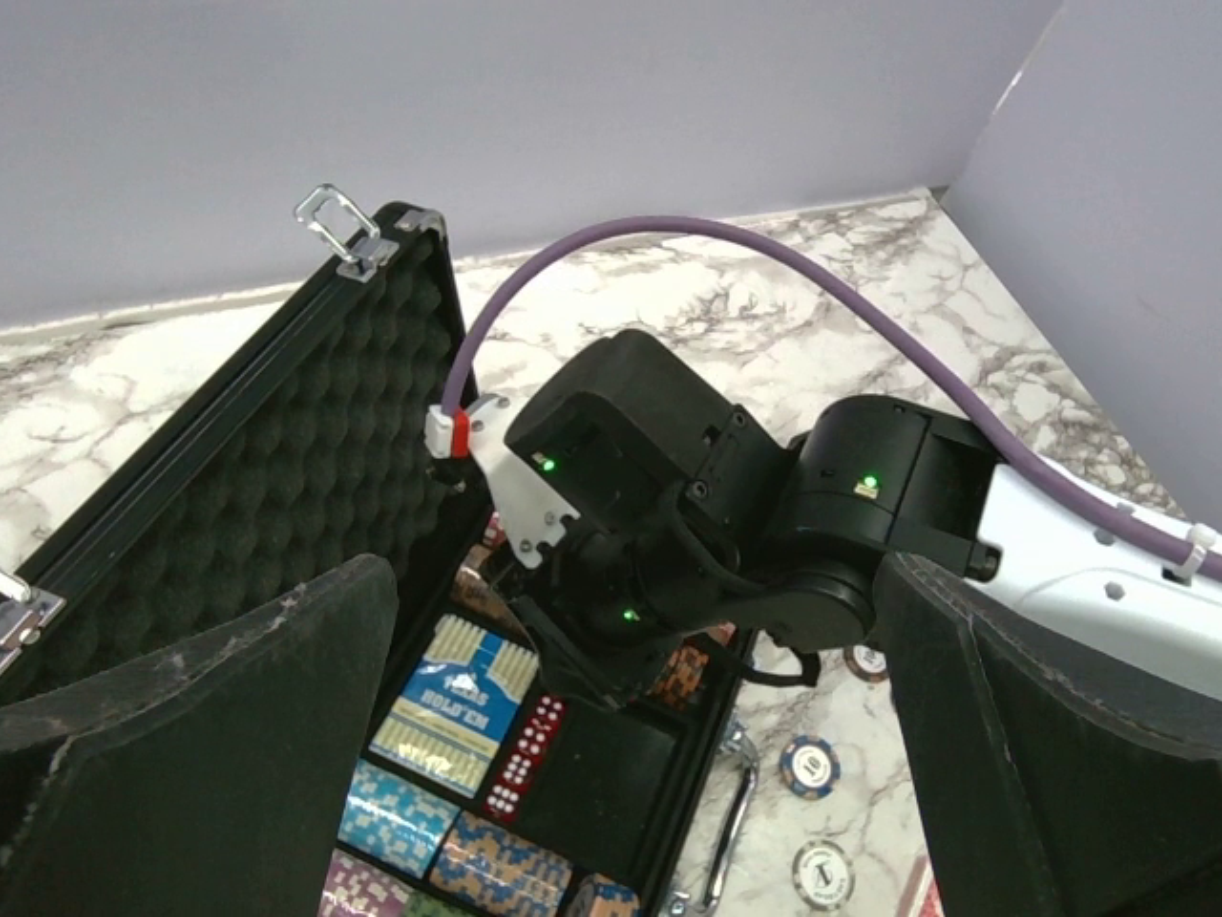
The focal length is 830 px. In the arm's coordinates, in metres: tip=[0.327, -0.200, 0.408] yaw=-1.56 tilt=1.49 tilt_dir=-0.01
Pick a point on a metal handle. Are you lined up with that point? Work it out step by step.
Metal handle: at (736, 816)
Where the gripper would land if lowered vertically: (495, 879)
Error right in the picture ≈ 0.143 m
Error up in the picture ≈ 0.045 m
Picture right, in the arm's axes = (cos(yaw), sin(yaw)) = (cos(-1.56), sin(-1.56)) = (0.011, -1.000)
Picture up, in the arm's axes = (-sin(yaw), cos(yaw)) = (1.000, 0.011)
Move = error right * picture right + error up * picture up = 0.143 * (0.011, -1.000) + 0.045 * (1.000, 0.011) = (0.047, -0.143) m
Goal = tip + move = (0.327, -0.200) + (0.047, -0.143) = (0.374, -0.343) m
Distance to move = sqrt(0.047^2 + (-0.143)^2) = 0.151 m
Lined up (within 0.02 m)? 0.151 >= 0.02, so no
